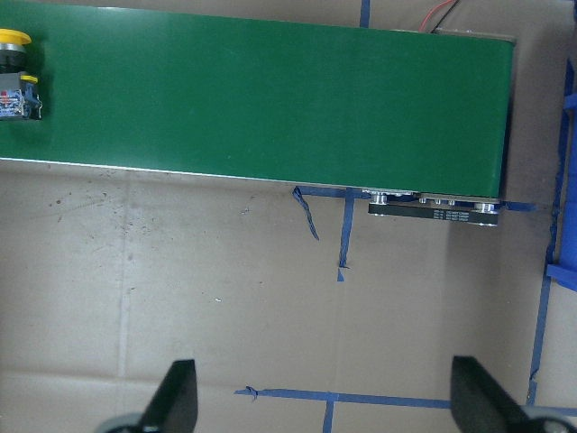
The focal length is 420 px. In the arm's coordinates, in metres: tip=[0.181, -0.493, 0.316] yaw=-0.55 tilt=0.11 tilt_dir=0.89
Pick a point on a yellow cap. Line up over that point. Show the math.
Yellow cap: at (9, 36)
Where the gripper would land: (298, 265)
Error right in the image ~ -0.258 m
Error up in the image ~ 0.226 m
Image right, in the arm's axes = (cos(yaw), sin(yaw)) = (cos(-0.55), sin(-0.55)) = (0.853, -0.523)
Image up, in the arm's axes = (-sin(yaw), cos(yaw)) = (0.523, 0.853)
Move = error right * image right + error up * image up = -0.258 * (0.853, -0.523) + 0.226 * (0.523, 0.853) = (-0.102, 0.328) m
New position = tip + move = (0.181, -0.493) + (-0.102, 0.328) = (0.079, -0.165) m
Distance to move = sqrt((-0.102)**2 + 0.328**2) = 0.343 m
Lined up before moving (within 0.02 m)? 0.343 >= 0.02, so no
